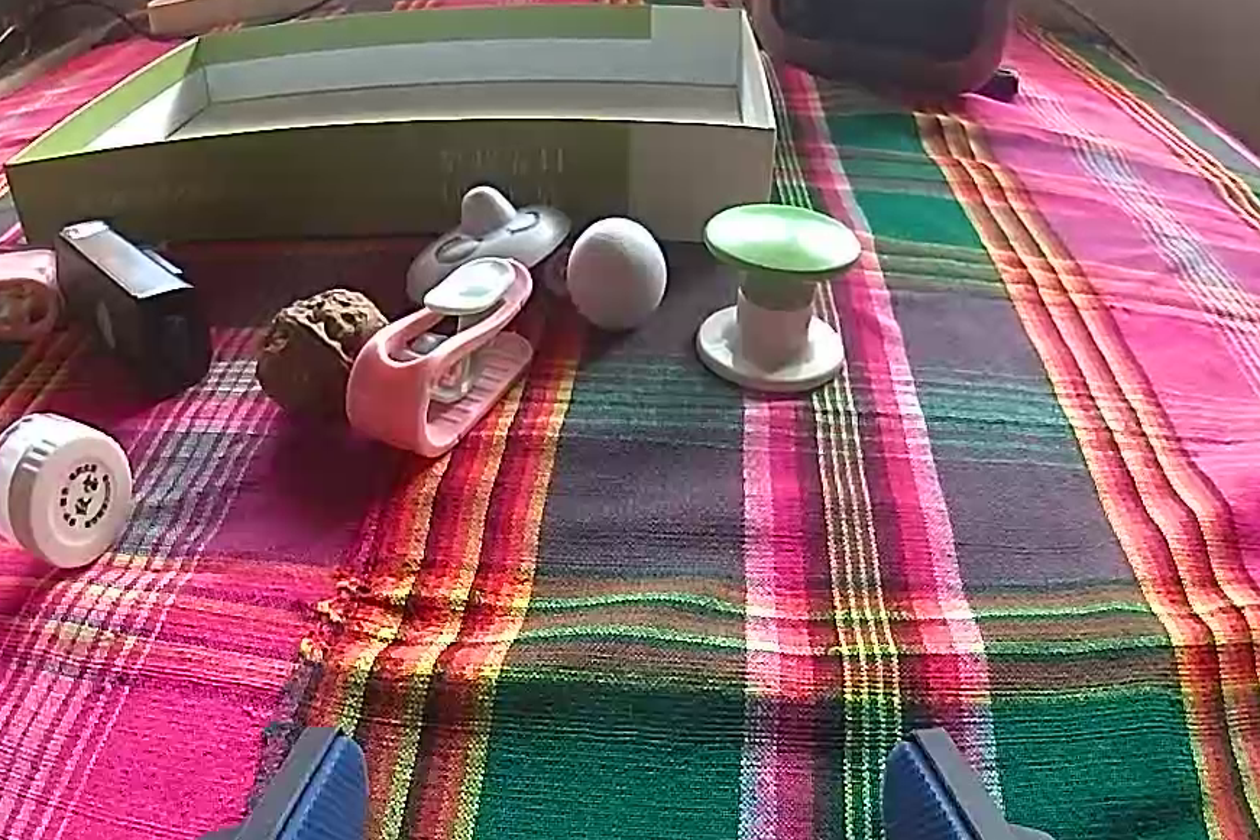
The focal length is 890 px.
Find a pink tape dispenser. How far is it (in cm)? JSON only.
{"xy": [443, 366], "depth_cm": 16.4}
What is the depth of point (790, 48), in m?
0.357
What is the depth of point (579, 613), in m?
0.145
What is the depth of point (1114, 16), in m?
0.556
